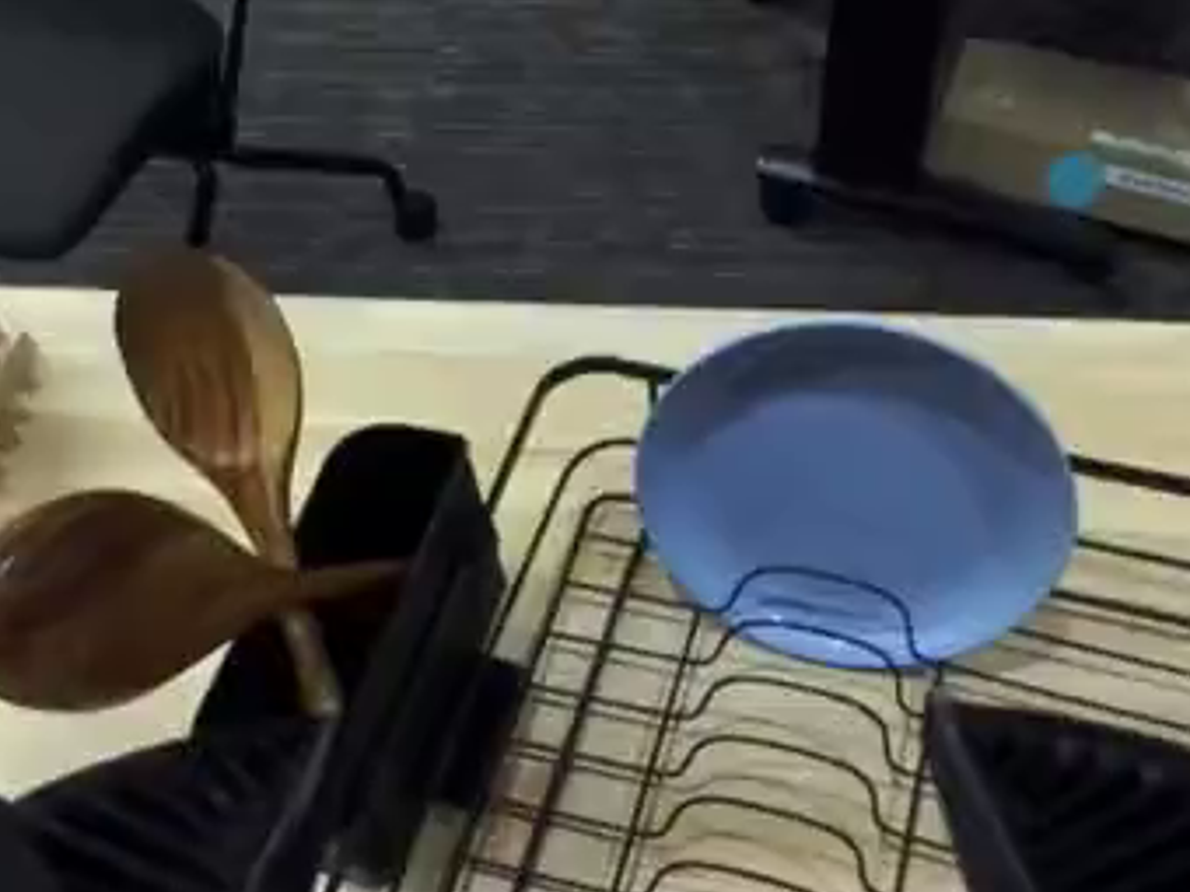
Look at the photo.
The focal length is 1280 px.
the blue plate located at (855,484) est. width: 17.4 centimeters.
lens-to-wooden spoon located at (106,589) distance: 35.8 centimeters.
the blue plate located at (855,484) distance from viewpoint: 53.0 centimeters.
